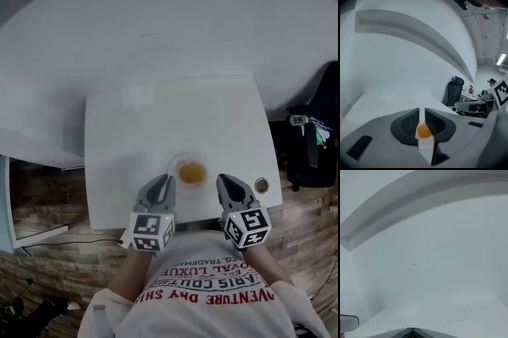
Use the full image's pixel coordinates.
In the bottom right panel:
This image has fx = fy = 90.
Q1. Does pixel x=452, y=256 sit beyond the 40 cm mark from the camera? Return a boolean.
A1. true

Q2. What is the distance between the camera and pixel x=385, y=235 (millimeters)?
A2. Close to 611 mm.

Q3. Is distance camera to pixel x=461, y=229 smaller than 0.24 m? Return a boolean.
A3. false

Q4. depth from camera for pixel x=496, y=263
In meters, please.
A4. I'd estimate 0.436 m.

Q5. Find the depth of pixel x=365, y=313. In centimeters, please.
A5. It's about 61.1 cm away.

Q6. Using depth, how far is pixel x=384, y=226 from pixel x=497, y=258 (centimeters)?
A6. It comes to 70.2 cm.

